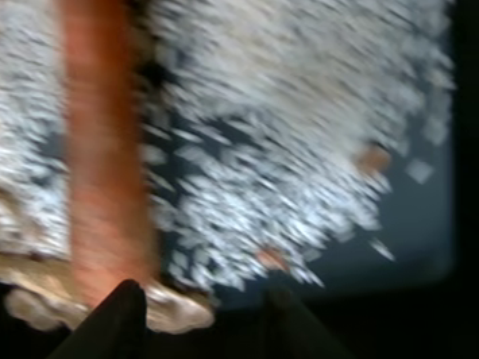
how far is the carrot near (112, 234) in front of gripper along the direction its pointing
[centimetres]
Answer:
3.3
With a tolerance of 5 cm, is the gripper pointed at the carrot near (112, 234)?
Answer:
yes
